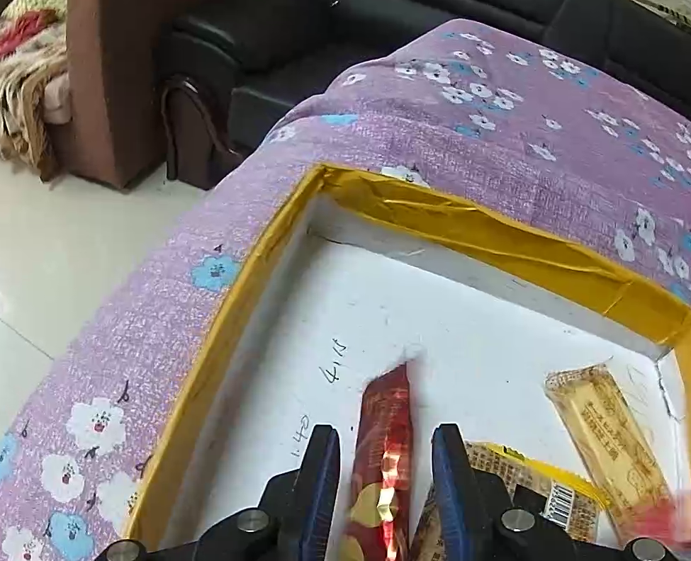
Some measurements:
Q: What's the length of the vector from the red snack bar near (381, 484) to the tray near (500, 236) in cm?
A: About 12.6cm.
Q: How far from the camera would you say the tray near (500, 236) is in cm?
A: 19.4cm or so.
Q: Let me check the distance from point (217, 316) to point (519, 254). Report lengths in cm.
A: Roughly 14.0cm in a straight line.
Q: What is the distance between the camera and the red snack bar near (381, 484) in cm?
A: 12.1cm.
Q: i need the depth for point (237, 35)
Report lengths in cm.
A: Somewhere near 97.2cm.
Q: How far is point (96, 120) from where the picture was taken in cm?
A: Roughly 105.8cm.
